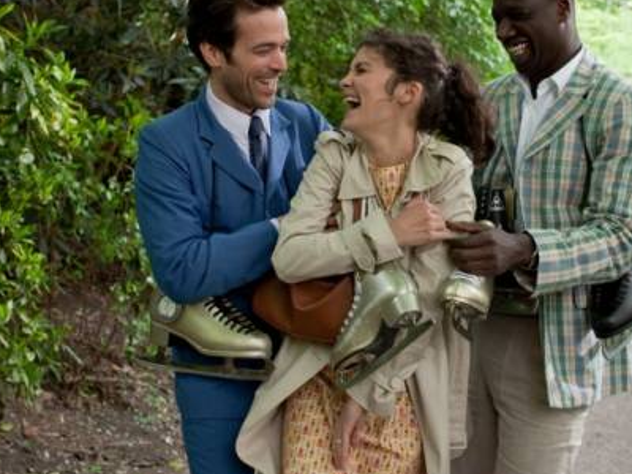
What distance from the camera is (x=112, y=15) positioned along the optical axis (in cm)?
554

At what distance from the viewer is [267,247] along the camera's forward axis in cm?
256

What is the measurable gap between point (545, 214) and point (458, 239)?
429 millimetres

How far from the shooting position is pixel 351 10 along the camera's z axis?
638cm

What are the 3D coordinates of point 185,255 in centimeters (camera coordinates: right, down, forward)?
(-28, 4, 253)

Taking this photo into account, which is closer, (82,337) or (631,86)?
(631,86)

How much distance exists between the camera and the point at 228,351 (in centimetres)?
256

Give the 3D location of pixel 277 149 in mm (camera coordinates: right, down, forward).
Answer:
(-93, -211, 2792)

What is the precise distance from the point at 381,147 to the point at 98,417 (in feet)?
11.4

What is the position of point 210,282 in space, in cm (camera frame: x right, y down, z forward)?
(-23, 10, 252)

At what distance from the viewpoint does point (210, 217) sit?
271 cm

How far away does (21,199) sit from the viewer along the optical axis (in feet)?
14.4

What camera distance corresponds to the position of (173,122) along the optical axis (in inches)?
107

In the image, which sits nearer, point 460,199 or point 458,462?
point 460,199

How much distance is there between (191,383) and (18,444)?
266 cm

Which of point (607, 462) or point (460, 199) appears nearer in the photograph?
point (460, 199)

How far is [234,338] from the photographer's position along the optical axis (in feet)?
8.42

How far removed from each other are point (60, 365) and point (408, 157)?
10.6ft

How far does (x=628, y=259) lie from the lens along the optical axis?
2.71 metres

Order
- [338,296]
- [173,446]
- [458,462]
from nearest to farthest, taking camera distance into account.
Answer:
1. [338,296]
2. [458,462]
3. [173,446]

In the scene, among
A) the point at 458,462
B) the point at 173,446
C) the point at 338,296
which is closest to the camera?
the point at 338,296

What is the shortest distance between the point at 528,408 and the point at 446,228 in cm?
68

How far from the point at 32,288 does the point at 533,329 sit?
2345mm
